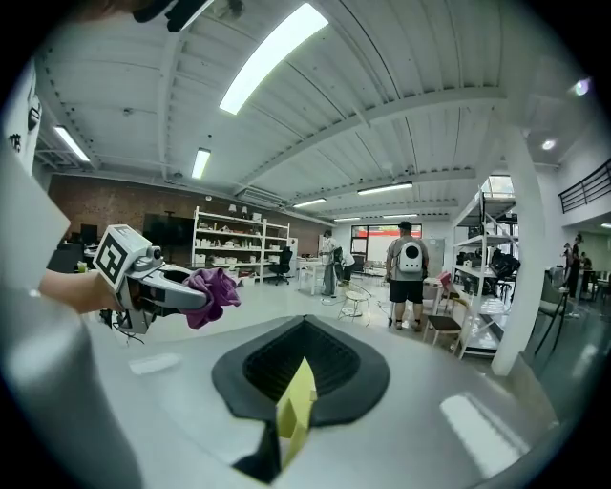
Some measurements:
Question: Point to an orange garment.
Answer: This photo doesn't show any orange garment.

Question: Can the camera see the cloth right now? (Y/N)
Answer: Y.

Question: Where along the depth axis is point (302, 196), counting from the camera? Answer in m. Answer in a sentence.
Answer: By my estimate, point (302, 196) is 4.36m from the camera.

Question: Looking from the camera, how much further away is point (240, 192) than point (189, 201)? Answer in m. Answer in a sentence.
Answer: The extra depth of point (240, 192) over point (189, 201) is 0.72m.

